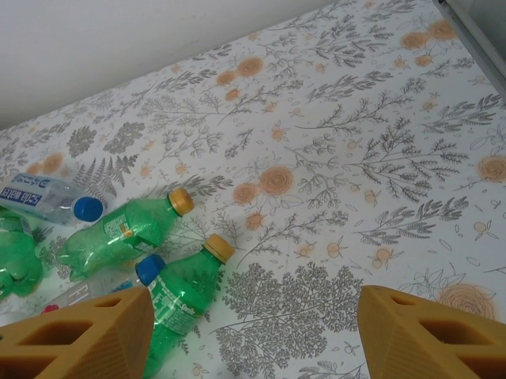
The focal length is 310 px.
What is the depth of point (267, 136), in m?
0.402
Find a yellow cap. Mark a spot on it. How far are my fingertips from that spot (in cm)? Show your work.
Where the fingertips would meet: at (255, 302), depth ≈ 9.4 cm
Yellow cap: at (217, 245), depth ≈ 30.9 cm
Forward = object depth − fingertip depth = 30.9 − 9.4 = 21.5 cm
Right of the fingertips ≈ -3.7 cm
Down from the fingertips ≈ 2.2 cm
Distance = √(forward² + right² + down²) = √(21.5² + (-3.7)² + 2.2²) = 21.9 cm
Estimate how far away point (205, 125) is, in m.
0.443
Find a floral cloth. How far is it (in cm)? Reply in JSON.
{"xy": [333, 140], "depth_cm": 37.1}
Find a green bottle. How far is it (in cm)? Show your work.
Position in the image: (182, 290)
Edge pixels: (152, 283), (197, 319)
Size in pixels = √((197 − 152)² + (319 − 283)²) = 58 px
True size ≈ 5.5 cm
Depth = focal length × true size / size in pixels = 310 × 5.5 / 58 = 29.4 cm
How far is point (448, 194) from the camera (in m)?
0.305
